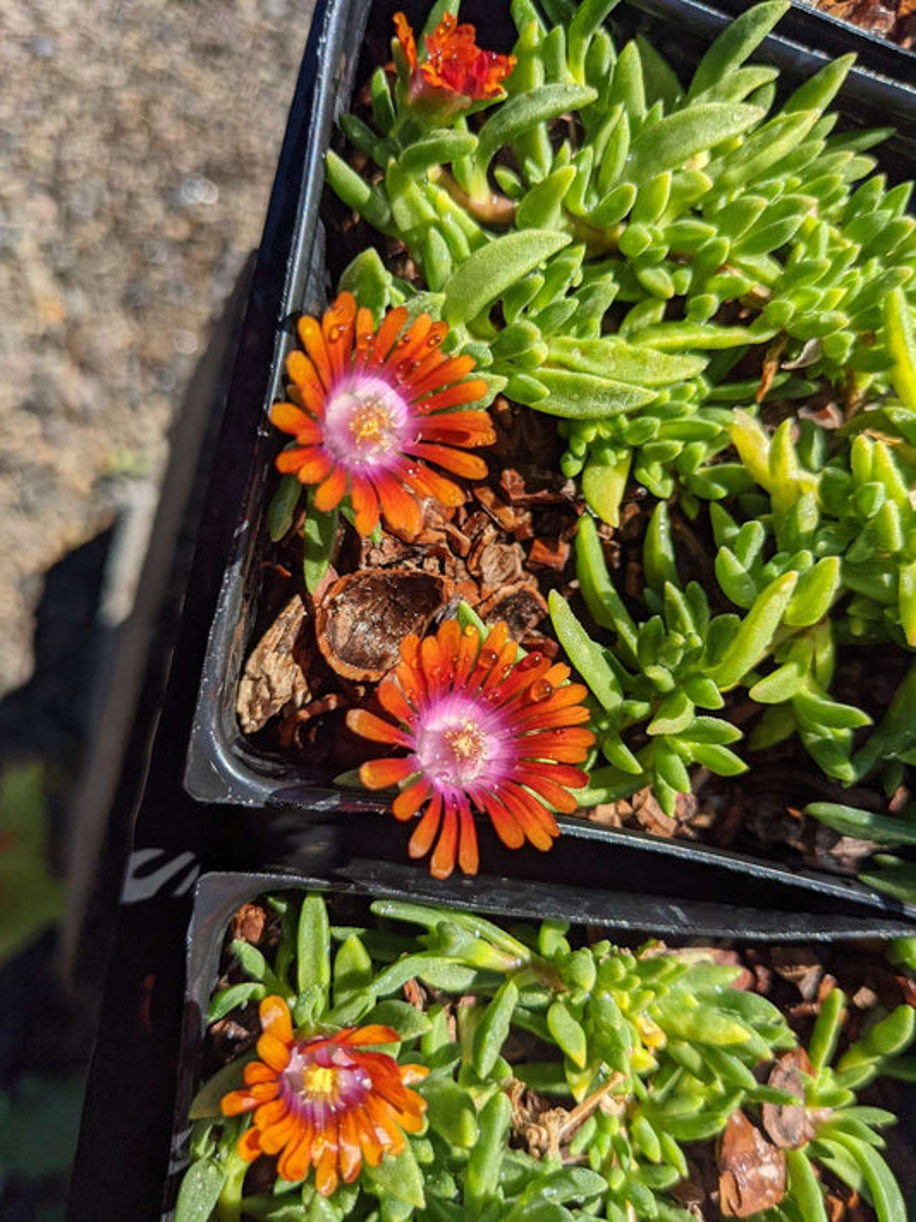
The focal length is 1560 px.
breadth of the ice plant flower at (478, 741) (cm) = 4
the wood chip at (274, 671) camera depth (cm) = 25
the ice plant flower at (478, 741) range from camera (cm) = 24
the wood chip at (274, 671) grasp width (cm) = 1
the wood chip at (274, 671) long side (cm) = 2
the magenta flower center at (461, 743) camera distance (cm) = 24
